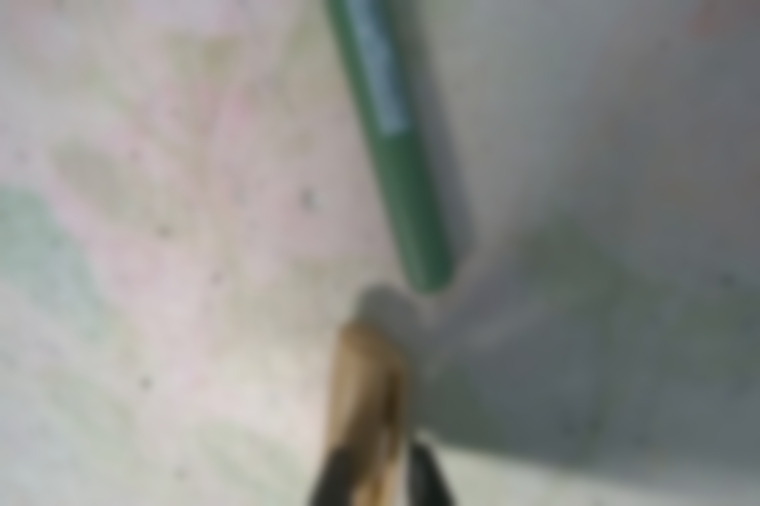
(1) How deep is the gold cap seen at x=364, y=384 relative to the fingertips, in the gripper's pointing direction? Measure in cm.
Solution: Around 1cm forward.
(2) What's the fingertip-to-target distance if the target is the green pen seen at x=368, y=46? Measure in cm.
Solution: Close to 8cm.
